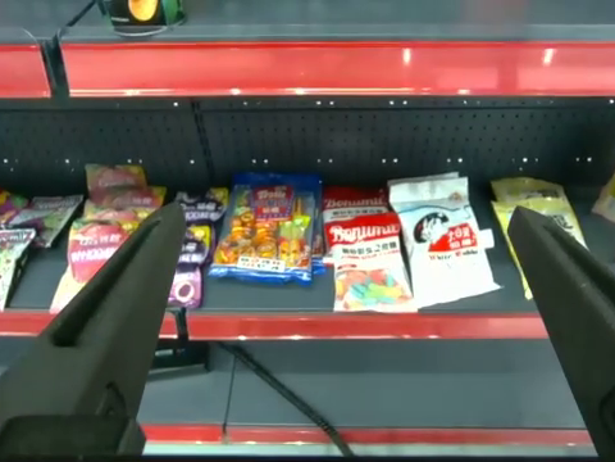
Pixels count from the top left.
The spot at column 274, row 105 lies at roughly seventy centimetres from the camera.
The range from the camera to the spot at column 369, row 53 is thirty-three centimetres.
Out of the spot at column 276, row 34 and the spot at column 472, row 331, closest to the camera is the spot at column 276, row 34.
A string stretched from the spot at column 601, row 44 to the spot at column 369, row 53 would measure eighteen centimetres.
